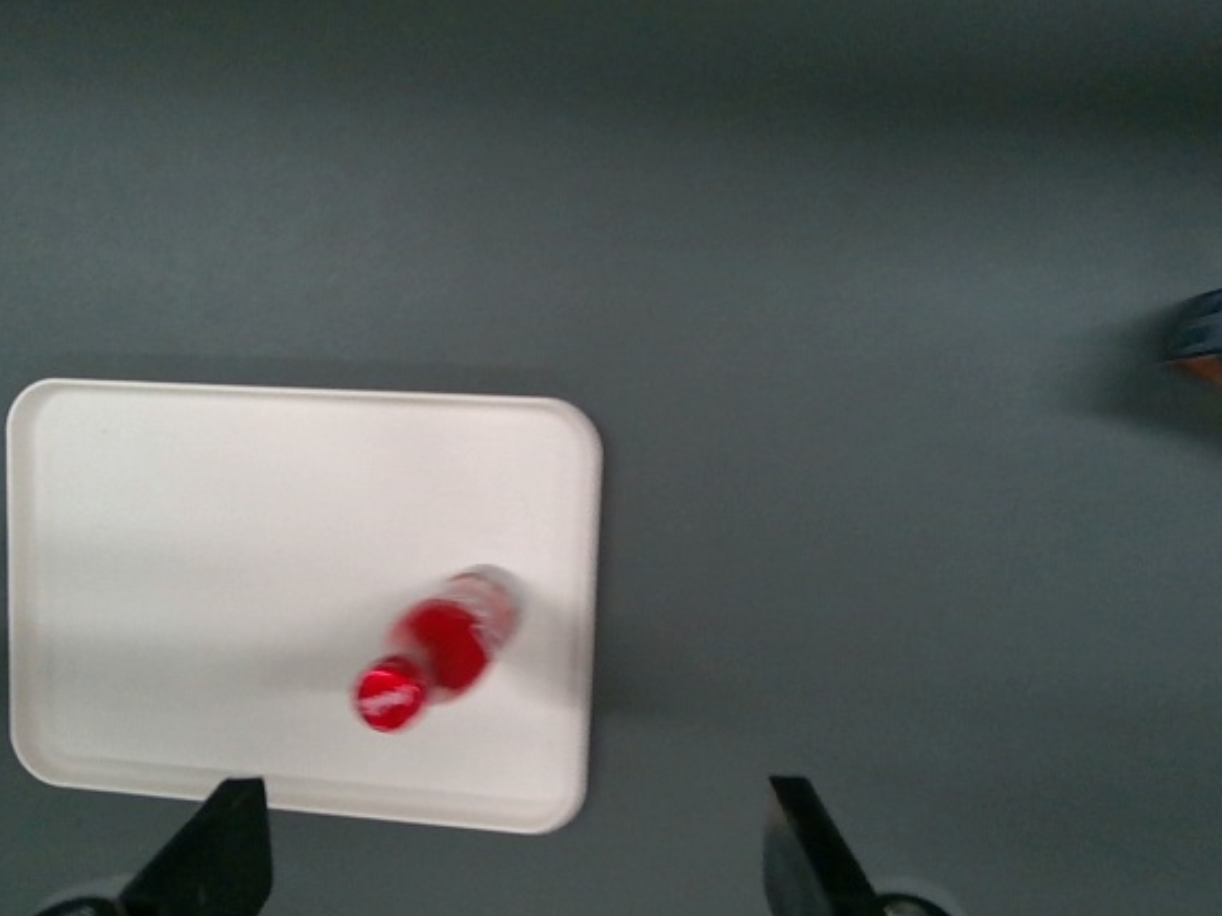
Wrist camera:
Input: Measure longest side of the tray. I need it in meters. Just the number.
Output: 0.376
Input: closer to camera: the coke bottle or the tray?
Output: coke bottle
